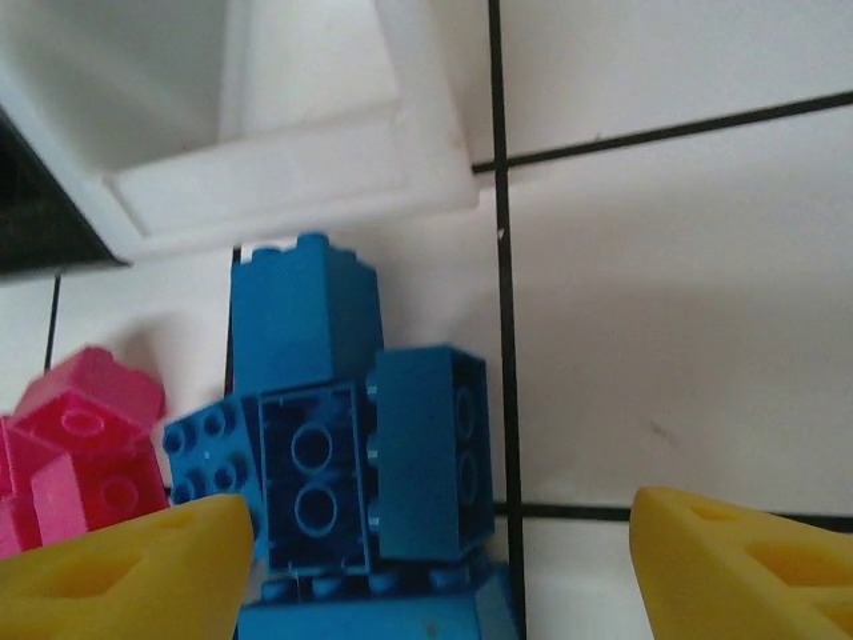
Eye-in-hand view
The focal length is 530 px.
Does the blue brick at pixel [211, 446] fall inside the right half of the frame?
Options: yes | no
no
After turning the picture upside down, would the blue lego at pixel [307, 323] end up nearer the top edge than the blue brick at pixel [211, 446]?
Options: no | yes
no
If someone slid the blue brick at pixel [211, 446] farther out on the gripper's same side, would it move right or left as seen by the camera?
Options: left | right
left
